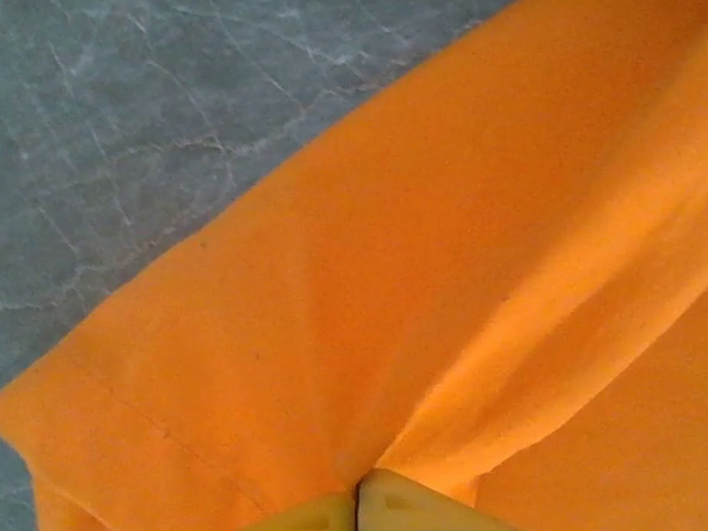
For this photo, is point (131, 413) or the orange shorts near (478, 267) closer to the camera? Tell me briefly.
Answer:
It's the orange shorts near (478, 267).
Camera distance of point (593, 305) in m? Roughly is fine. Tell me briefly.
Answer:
Around 0.11 m.
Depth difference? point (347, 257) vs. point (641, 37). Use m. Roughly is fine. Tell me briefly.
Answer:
I'd say 0.02 m.
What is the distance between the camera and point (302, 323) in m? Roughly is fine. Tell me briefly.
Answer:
It's roughly 0.12 m from the lens.
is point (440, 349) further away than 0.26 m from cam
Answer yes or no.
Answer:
no
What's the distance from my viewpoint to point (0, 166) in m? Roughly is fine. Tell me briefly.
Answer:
Maybe 0.13 m.
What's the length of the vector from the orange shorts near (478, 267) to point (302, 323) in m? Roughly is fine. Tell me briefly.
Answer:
Best guess: 0.04 m.
